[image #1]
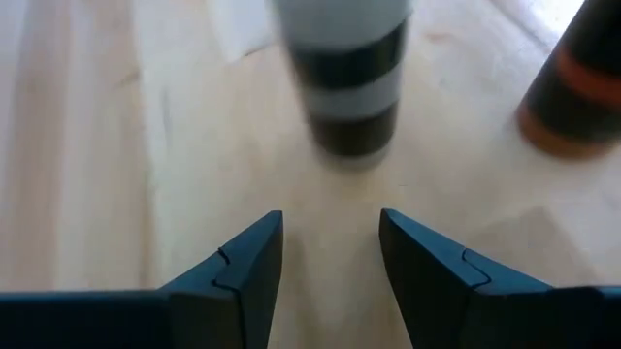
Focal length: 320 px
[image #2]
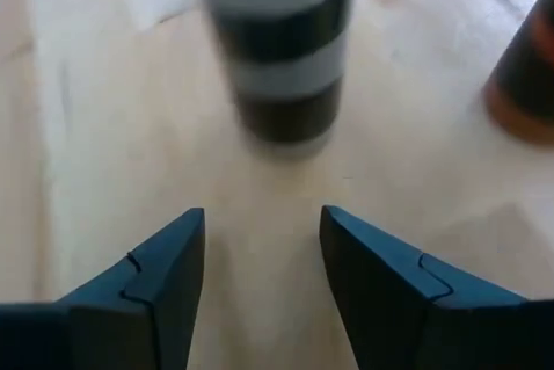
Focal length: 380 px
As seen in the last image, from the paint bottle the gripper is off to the left.
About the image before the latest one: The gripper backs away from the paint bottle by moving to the left.
